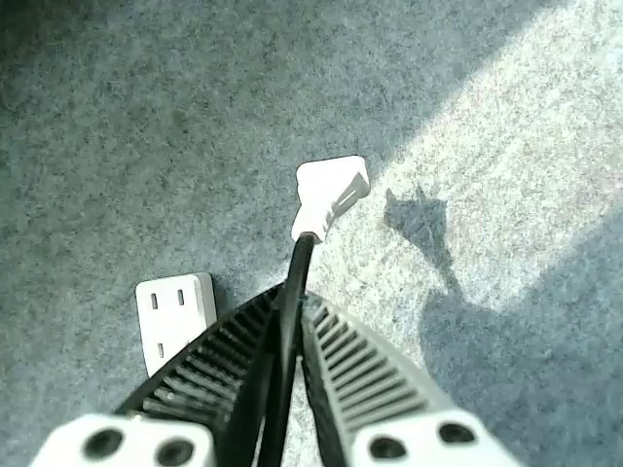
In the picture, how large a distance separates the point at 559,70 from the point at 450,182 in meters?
0.073

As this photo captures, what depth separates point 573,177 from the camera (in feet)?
0.662

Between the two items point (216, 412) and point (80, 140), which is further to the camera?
point (80, 140)

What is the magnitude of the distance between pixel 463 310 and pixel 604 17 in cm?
15.4

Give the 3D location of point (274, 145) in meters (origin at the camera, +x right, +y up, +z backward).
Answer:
(-0.018, 0.043, -0.215)

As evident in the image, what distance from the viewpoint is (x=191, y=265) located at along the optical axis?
0.214m

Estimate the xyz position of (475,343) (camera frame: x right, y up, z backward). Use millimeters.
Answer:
(74, -50, -200)

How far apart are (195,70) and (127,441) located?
192 mm

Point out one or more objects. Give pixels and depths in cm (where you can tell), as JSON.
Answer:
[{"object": "grey carpet", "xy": [96, 117], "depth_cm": 22.5}, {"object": "black cord", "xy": [301, 258]}, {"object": "white plug", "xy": [331, 193]}, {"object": "white socket block", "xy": [176, 312], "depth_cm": 19.2}]

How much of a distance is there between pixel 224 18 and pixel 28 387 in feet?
0.681

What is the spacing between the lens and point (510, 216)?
0.665 feet

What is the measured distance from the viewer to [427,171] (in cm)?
20.7

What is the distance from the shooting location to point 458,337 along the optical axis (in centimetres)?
20.1

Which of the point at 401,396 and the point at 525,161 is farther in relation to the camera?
the point at 525,161

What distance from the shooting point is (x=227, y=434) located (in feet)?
0.257

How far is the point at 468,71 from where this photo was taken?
0.209m

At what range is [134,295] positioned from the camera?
0.707ft
